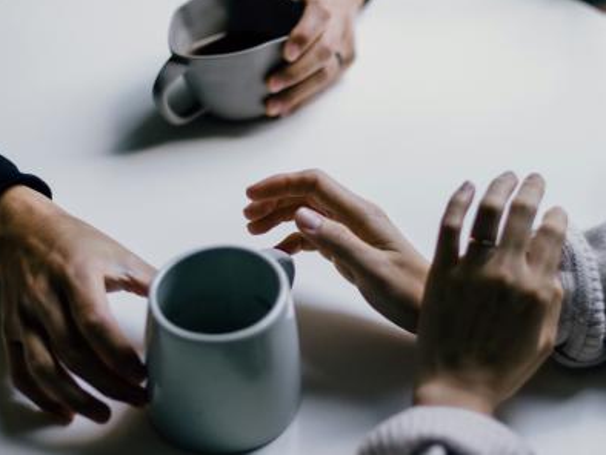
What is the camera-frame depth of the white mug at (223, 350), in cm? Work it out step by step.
Opposite edges: (223, 244), (221, 454)
True span across the view ≈ 11.9 cm
Span in pixels = √((223 - 221)² + (454 - 244)²) = 210 px
Focal length ≈ 1010 px
Depth = focal length × true span / span in pixels = 1010 × 11.9 / 210 = 57.2 cm
